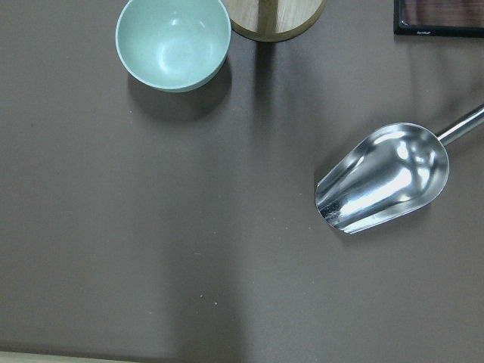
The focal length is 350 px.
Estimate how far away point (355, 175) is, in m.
0.400
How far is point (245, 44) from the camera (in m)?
0.453
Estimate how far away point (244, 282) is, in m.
0.415
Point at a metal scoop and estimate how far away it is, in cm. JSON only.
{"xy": [382, 178], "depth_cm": 39.6}
